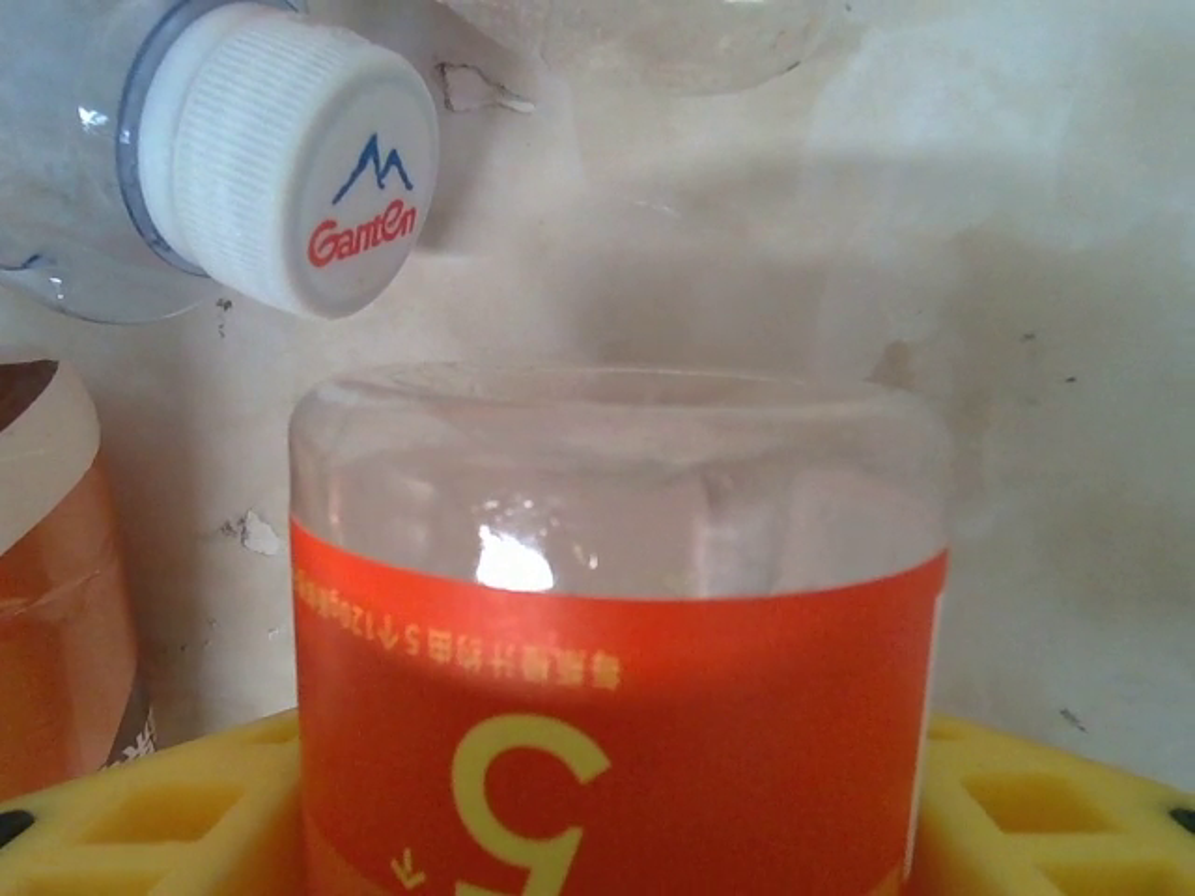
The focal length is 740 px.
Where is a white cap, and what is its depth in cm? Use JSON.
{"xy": [288, 144], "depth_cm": 7.3}
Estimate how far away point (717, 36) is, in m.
0.104
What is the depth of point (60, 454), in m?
0.090
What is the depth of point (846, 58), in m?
0.101
